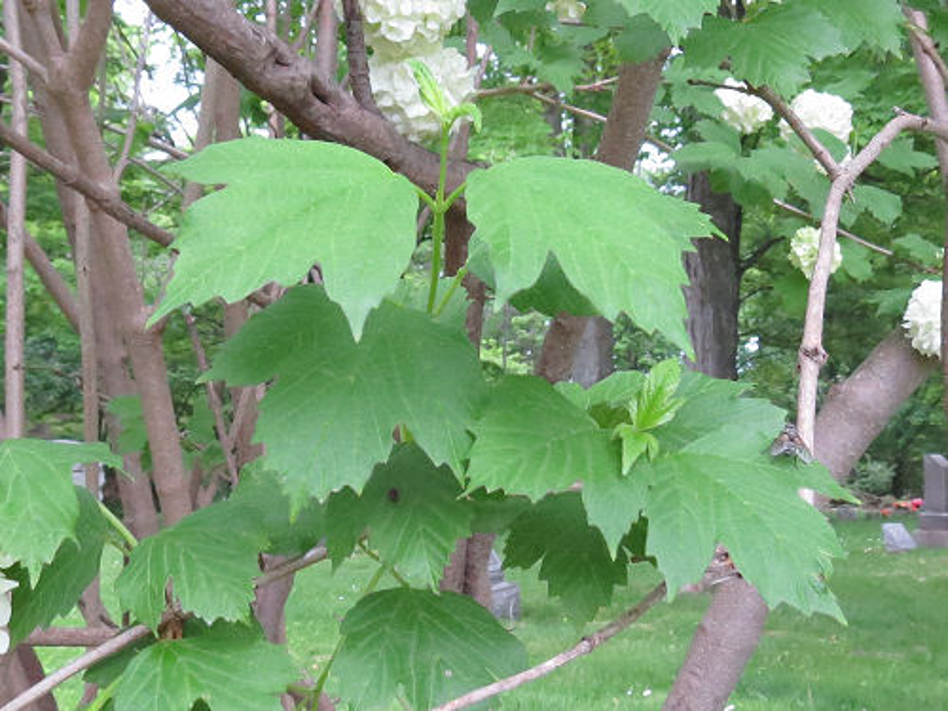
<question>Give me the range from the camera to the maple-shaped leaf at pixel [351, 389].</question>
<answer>Approx. 628 millimetres.</answer>
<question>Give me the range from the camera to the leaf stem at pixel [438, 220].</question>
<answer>Approx. 648 millimetres.</answer>
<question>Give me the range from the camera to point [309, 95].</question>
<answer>Approx. 753 millimetres.</answer>
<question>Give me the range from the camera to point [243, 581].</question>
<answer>Approx. 683 millimetres.</answer>
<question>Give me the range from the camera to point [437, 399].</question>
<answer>Approx. 634 millimetres.</answer>
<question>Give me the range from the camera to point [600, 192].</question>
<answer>Approx. 619 millimetres.</answer>
